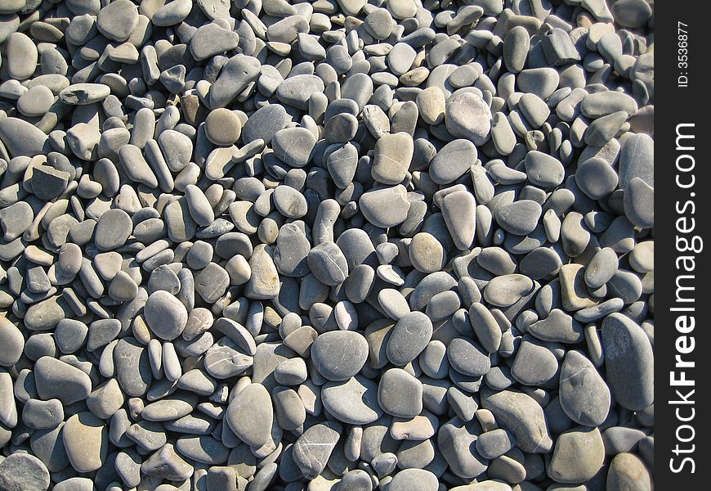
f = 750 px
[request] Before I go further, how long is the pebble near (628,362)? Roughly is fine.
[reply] 3 inches
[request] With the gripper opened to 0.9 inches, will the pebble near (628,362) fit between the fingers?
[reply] nope
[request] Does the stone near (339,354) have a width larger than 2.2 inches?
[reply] nope
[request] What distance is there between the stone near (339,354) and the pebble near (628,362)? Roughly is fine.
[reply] 8 inches
